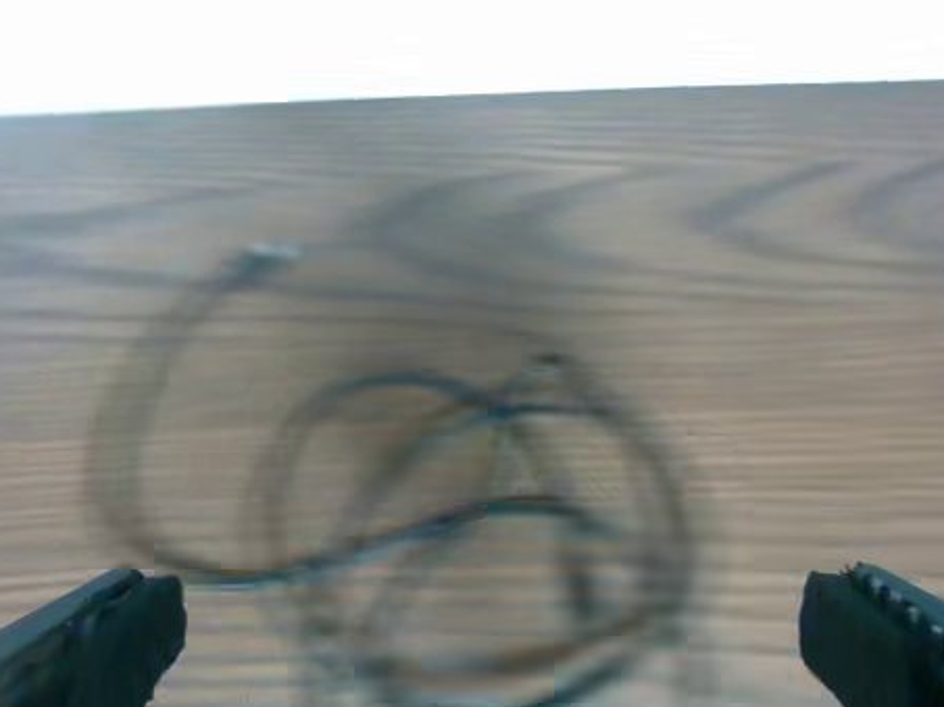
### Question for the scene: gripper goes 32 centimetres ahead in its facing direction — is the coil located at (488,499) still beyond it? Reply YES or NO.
NO

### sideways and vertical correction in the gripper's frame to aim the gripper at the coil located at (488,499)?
left: 0.2 centimetres, down: 13.6 centimetres

